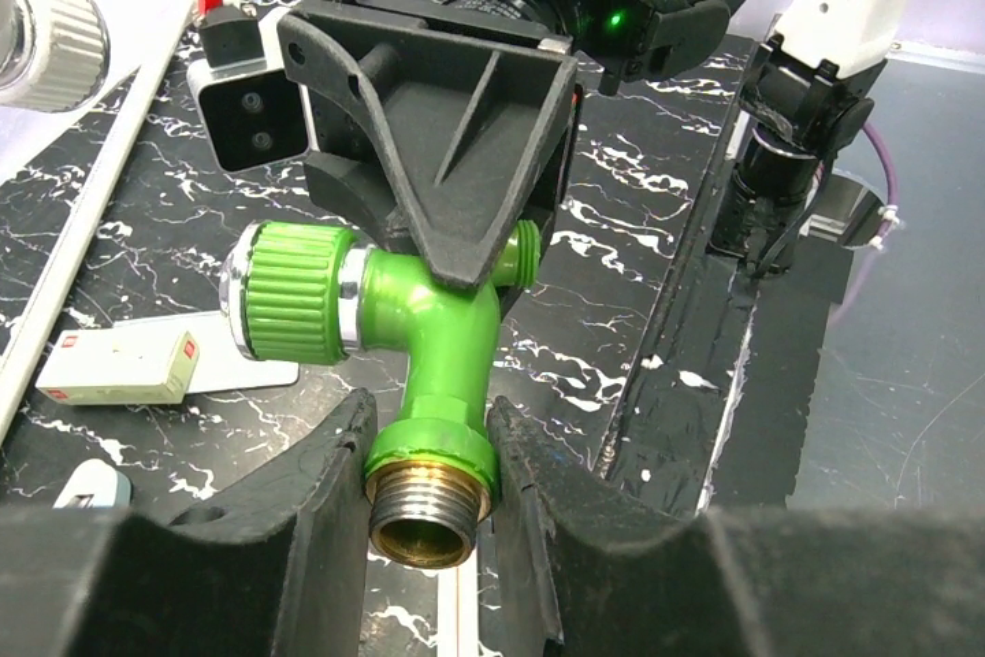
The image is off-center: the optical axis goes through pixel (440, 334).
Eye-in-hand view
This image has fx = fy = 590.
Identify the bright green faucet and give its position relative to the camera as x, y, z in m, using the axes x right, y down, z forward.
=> (-0.026, -0.009, 0.141)
